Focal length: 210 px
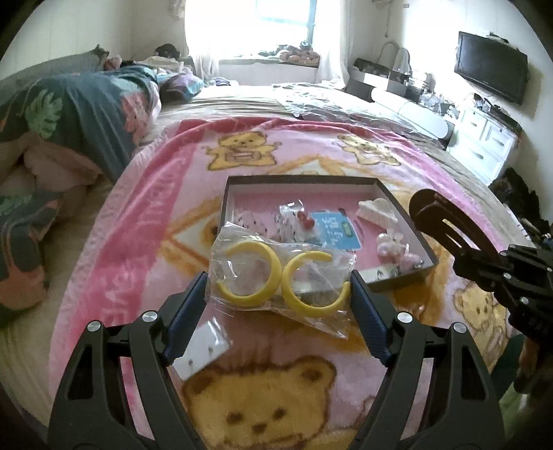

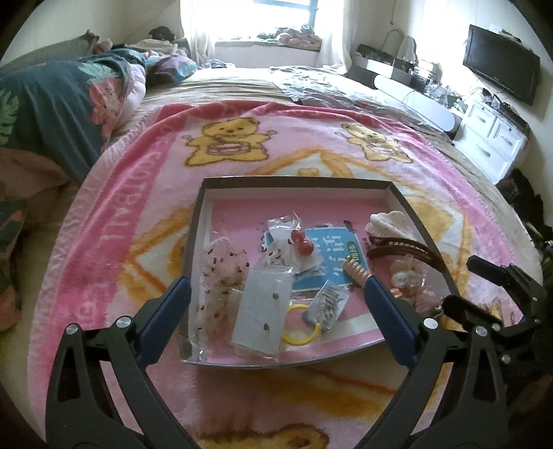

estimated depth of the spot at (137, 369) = 42 mm
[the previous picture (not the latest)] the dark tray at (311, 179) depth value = 385 mm
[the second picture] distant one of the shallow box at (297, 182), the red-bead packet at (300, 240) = The shallow box
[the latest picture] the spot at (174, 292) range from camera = 91 mm
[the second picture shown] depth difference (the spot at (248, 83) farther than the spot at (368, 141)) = 349 mm
